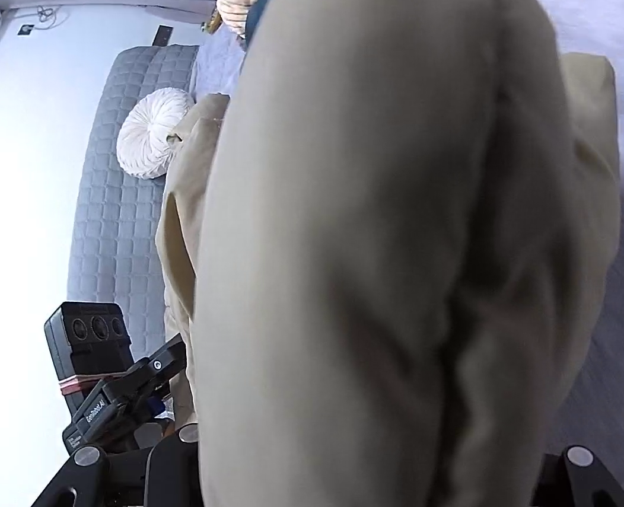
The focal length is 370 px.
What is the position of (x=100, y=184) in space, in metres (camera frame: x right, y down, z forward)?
(-0.898, -0.300, 1.348)

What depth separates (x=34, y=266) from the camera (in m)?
1.25

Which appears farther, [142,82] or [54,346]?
[142,82]

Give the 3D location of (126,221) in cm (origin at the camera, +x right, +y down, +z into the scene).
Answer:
(-75.2, -13.6, 134.1)

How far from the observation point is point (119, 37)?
63.14 inches

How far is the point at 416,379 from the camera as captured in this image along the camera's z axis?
0.06m

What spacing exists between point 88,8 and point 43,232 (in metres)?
1.38

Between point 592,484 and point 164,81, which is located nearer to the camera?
point 592,484

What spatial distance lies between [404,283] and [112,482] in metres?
0.08

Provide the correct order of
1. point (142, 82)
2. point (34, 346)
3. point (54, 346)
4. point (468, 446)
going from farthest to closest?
point (142, 82) > point (34, 346) > point (54, 346) > point (468, 446)

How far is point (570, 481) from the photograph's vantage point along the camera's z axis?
0.184ft

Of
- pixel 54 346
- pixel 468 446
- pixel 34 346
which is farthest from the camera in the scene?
pixel 34 346

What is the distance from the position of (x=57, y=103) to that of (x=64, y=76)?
0.566 ft

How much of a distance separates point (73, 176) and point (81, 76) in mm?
581

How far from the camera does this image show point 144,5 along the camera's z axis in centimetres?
166.7

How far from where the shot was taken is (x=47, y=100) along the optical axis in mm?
1355

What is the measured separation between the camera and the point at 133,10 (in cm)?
165.9

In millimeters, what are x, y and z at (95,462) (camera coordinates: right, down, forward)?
(-54, 50, 67)

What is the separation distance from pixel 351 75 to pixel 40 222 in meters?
1.75

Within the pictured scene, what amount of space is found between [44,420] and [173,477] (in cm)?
166.7

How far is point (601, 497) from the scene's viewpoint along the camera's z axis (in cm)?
4.9

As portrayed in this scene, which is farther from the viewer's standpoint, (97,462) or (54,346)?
(54,346)

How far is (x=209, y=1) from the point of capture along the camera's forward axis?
1.75 m
